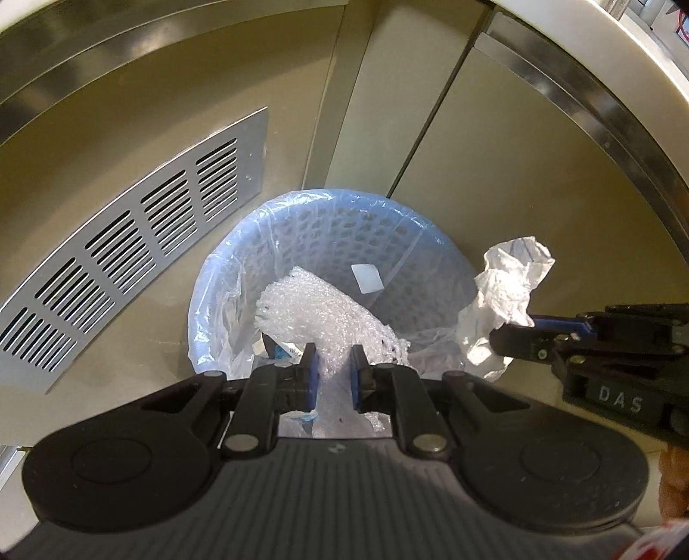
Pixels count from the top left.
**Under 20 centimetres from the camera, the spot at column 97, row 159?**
Yes

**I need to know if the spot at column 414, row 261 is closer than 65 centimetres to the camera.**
Yes

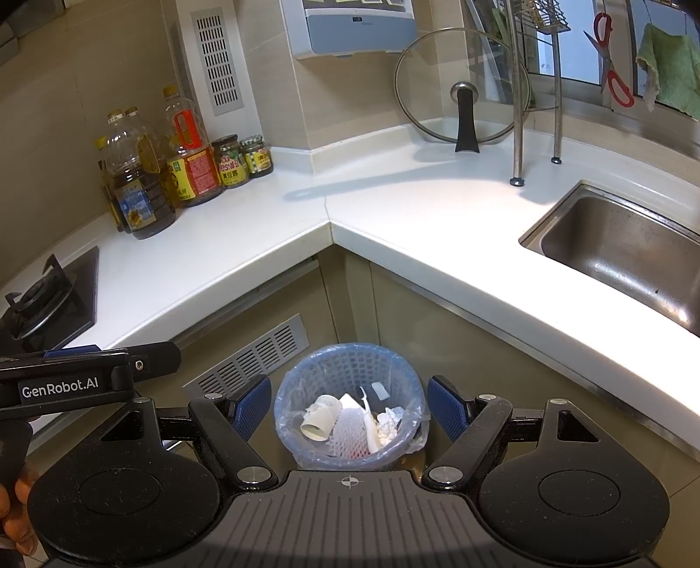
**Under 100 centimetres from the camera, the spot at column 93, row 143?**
Yes

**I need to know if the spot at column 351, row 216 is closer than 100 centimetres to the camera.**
Yes

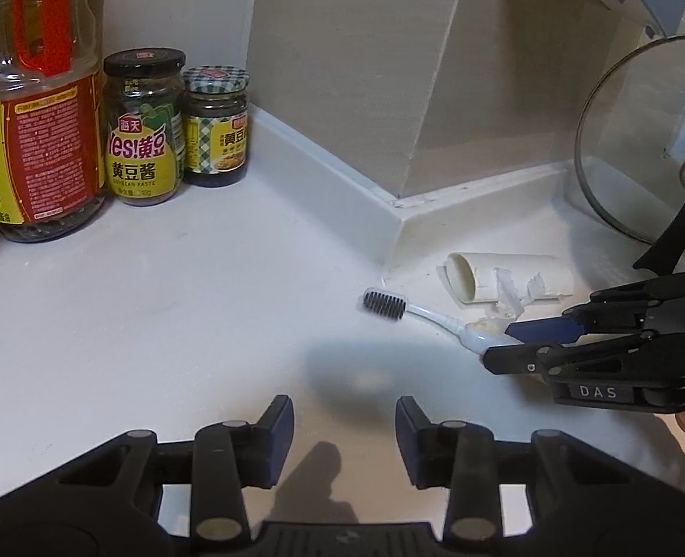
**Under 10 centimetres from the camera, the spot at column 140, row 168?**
No

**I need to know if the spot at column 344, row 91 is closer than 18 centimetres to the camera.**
No

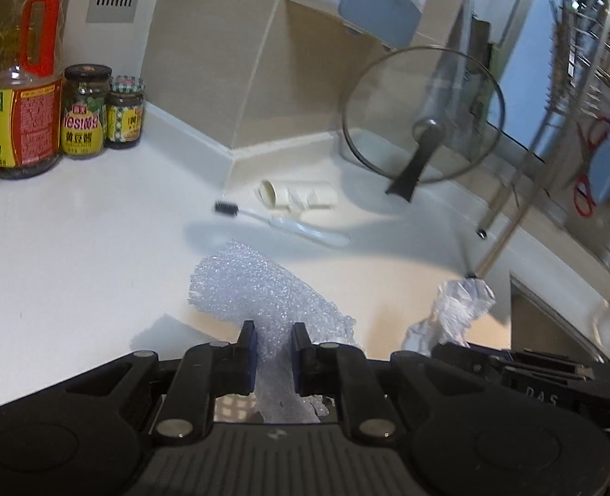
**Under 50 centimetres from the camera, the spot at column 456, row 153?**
No

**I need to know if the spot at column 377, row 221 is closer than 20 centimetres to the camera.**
No

